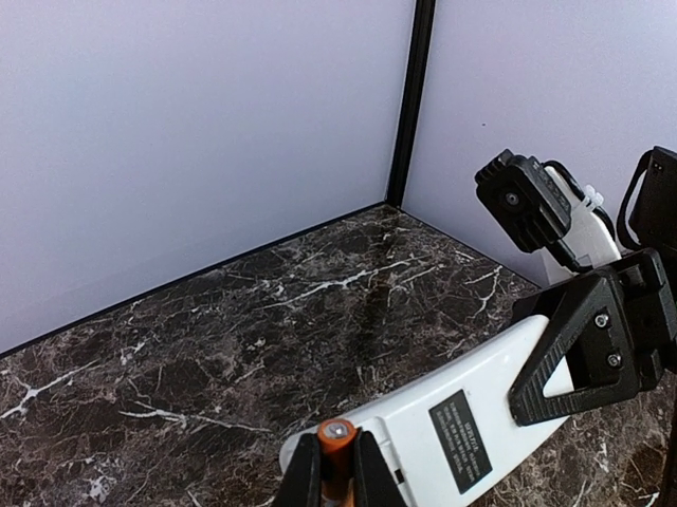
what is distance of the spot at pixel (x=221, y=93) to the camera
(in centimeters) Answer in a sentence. From the viewpoint of this photo, the spot at pixel (x=221, y=93) is 46.7 cm away.
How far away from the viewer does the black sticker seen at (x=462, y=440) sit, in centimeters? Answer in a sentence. The black sticker seen at (x=462, y=440) is at a depth of 11.1 cm.
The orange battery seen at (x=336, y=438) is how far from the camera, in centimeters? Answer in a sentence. The distance from the camera to the orange battery seen at (x=336, y=438) is 8.4 cm.
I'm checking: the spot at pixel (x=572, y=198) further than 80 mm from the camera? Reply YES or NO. YES
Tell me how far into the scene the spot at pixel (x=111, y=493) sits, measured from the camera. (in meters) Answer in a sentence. Relative to the camera, the spot at pixel (x=111, y=493) sits at a depth of 0.251 m.
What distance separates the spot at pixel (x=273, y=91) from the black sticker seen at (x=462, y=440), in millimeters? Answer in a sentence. Between the spot at pixel (x=273, y=91) and the black sticker seen at (x=462, y=440), the distance is 540 mm.
